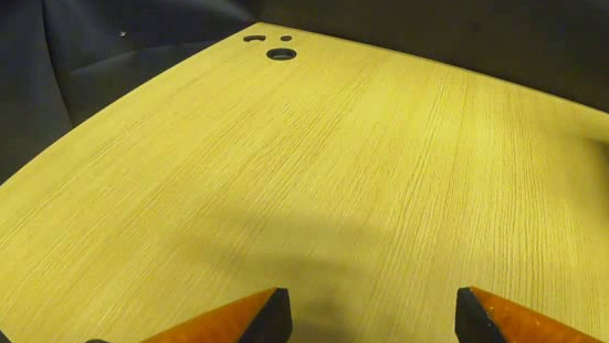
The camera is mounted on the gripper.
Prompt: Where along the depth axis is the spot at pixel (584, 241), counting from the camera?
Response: 29.0 cm.

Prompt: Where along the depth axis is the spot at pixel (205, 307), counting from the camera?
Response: 24.9 cm.

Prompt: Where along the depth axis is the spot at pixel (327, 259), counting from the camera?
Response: 29.2 cm.

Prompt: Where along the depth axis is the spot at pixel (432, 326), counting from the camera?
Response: 23.9 cm.

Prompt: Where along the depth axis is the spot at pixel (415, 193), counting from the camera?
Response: 35.6 cm.

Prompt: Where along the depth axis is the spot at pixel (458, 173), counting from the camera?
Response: 38.0 cm.

